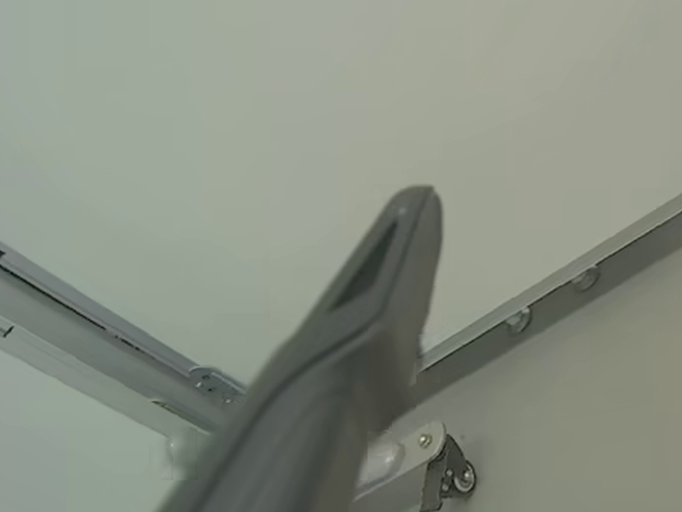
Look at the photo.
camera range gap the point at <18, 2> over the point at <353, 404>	60.5 cm
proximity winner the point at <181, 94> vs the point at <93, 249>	the point at <181, 94>
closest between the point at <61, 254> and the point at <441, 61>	the point at <441, 61>
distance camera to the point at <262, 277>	86.4 cm
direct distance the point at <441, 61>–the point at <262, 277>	32.6 cm
